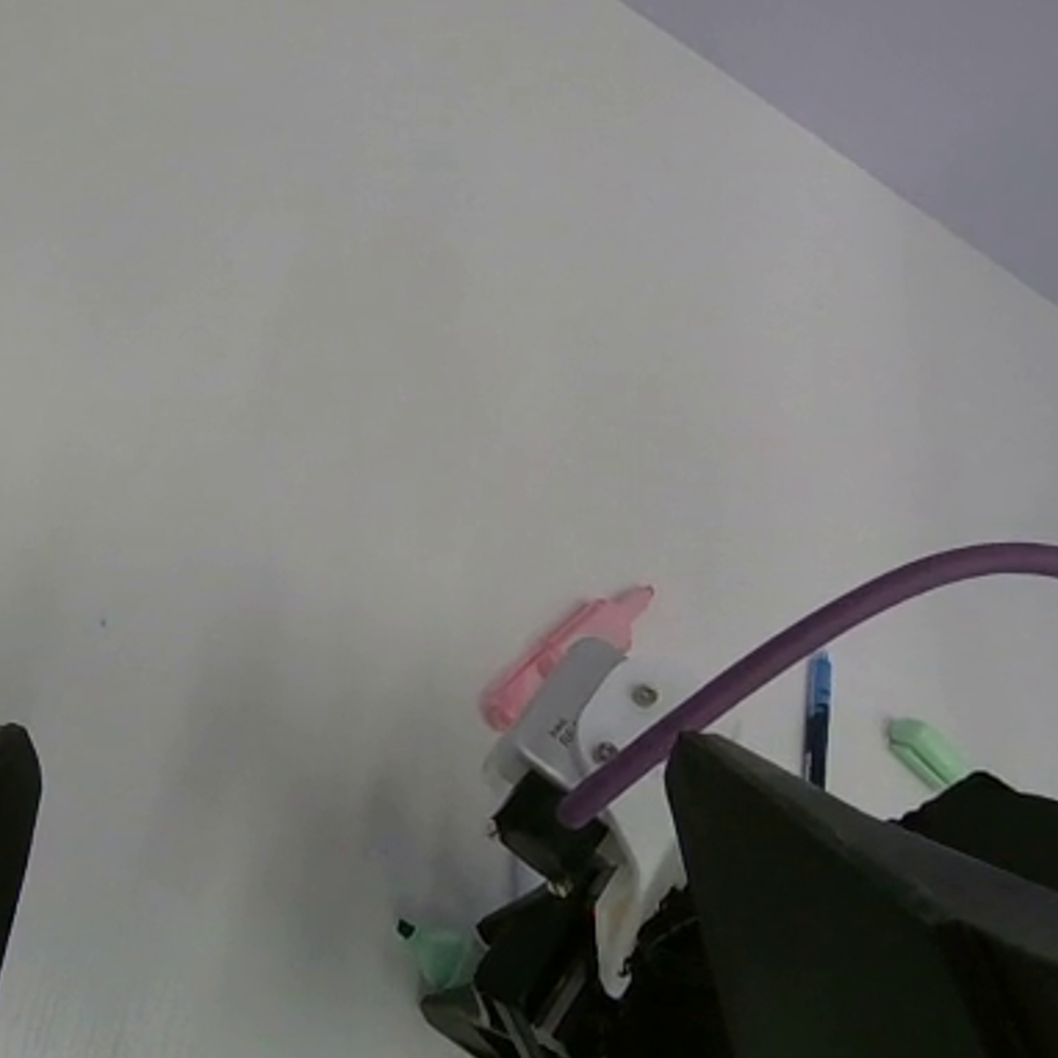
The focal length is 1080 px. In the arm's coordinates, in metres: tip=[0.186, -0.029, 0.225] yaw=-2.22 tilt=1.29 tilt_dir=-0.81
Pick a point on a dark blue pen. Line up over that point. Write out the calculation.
Dark blue pen: at (818, 724)
Where the gripper would land: (29, 919)
Gap right in the image: about 0.363 m
Gap up in the image: about 0.114 m
Image right, in the arm's axes = (cos(yaw), sin(yaw)) = (cos(-2.22), sin(-2.22)) = (-0.605, -0.797)
Image up, in the arm's axes = (-sin(yaw), cos(yaw)) = (0.797, -0.605)
Move = gap right * image right + gap up * image up = 0.363 * (-0.605, -0.797) + 0.114 * (0.797, -0.605) = (-0.129, -0.358) m
Goal = tip + move = (0.186, -0.029) + (-0.129, -0.358) = (0.057, -0.387) m
Length of the move = sqrt((-0.129)^2 + (-0.358)^2) = 0.381 m
Lined up to begin with (within 0.02 m)? 0.381 >= 0.02, so no
